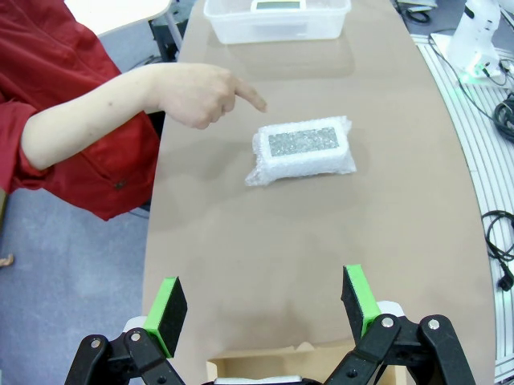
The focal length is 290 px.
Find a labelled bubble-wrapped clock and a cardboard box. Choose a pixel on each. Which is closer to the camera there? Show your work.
Labelled bubble-wrapped clock: at (304, 149), depth ≈ 44.7 cm
Cardboard box: at (265, 353), depth ≈ 36.6 cm
Depths: 36.6 < 44.7
Closer: cardboard box
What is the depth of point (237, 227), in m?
0.47
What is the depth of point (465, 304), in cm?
37.4
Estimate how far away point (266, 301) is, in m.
0.42
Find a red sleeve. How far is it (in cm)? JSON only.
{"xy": [18, 143], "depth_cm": 32.3}
